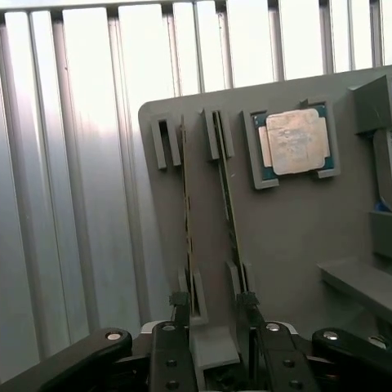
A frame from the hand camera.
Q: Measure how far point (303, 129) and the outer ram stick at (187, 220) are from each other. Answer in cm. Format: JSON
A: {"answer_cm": 10.4}
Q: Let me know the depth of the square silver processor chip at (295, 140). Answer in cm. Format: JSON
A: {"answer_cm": 22.8}
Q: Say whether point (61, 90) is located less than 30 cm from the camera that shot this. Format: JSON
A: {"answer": true}
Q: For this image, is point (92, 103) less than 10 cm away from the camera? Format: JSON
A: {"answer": false}
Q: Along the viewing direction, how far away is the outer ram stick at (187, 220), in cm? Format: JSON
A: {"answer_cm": 23.2}
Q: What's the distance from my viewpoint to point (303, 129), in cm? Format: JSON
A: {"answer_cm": 22.8}
